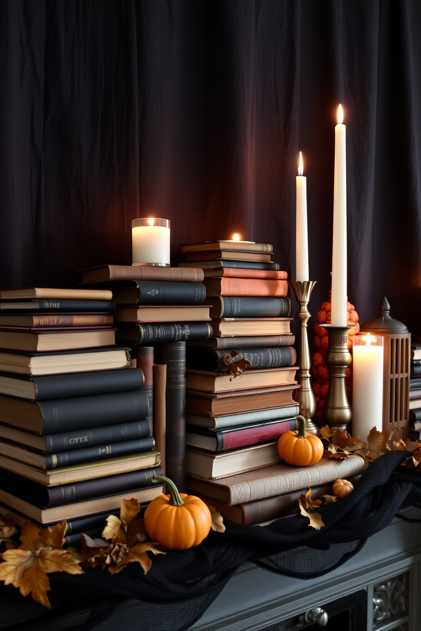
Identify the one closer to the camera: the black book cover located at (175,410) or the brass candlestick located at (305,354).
The black book cover is closer.
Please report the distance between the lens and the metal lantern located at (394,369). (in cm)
I'd estimate 143 centimetres.
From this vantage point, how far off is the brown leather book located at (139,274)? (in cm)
114 centimetres or so.
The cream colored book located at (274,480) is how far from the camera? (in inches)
About 45 inches.
